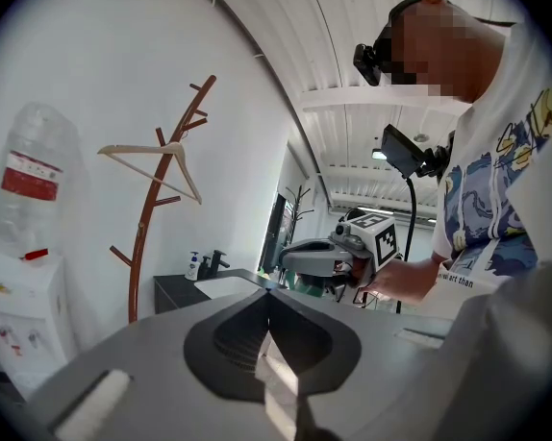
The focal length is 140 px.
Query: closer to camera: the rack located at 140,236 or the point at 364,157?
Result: The rack located at 140,236
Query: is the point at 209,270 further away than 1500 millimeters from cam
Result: No
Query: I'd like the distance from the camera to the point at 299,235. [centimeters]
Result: 299.1 centimeters
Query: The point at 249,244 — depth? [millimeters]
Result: 1367 millimeters
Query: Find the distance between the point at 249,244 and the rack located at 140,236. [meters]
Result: 1.046 meters
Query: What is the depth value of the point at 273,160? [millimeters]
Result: 1506 millimeters
